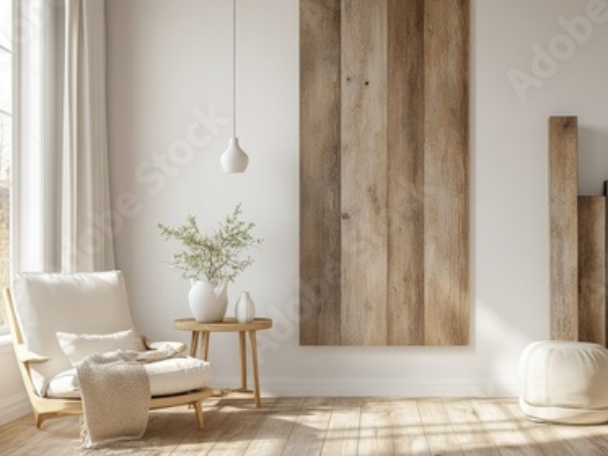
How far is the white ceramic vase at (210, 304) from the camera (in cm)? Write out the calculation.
Endpoints: (207, 280), (207, 323)
True size ~ 25.6 cm
Size in the image = 323 - 280 = 43 px
Focal length ~ 860 px
Depth = focal length * true size / size in the image = 860 * 25.6 / 43 = 512.0 cm
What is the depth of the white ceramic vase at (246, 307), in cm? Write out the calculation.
Endpoints: (245, 291), (245, 323)
True size ~ 19.3 cm
Size in the image = 323 - 291 = 32 px
Depth = focal length * true size / size in the image = 860 * 19.3 / 32 = 518.7 cm
